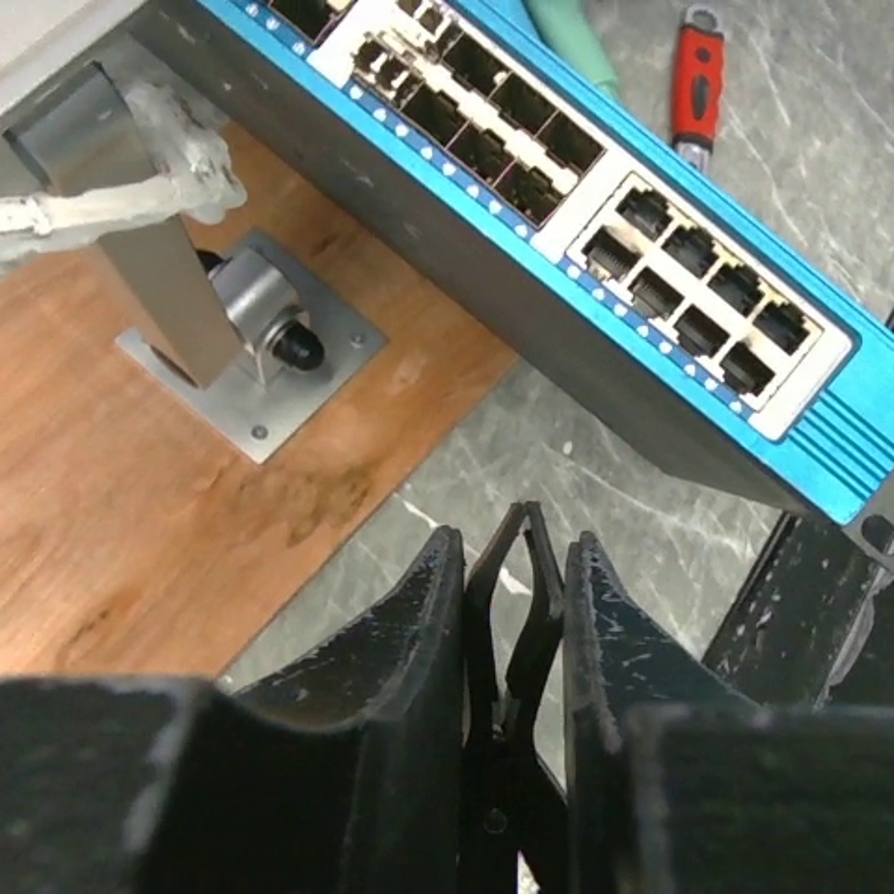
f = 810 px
sensor-to-stand clip located at x=501, y=755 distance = 112 millimeters
sensor-to-network switch located at x=609, y=205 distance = 187 millimeters
TCP lateral offset to the network switch located at x=609, y=205 = right: 17 millimeters
